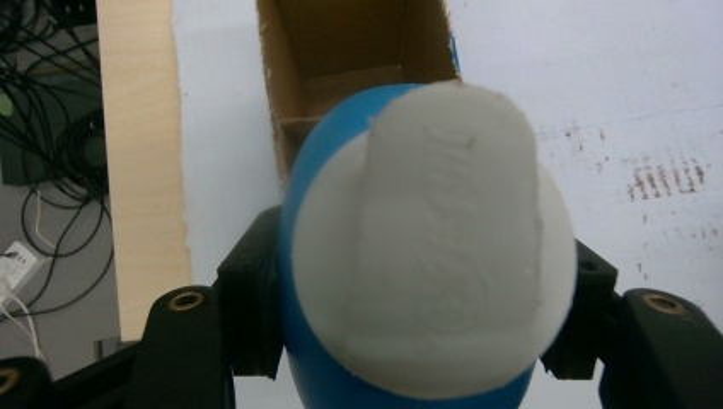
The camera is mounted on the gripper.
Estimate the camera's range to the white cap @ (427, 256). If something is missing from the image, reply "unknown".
~5.6 cm.
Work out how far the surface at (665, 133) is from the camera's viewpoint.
~34.7 cm.
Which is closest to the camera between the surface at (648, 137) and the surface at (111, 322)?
The surface at (648, 137).
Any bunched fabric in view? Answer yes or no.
No.
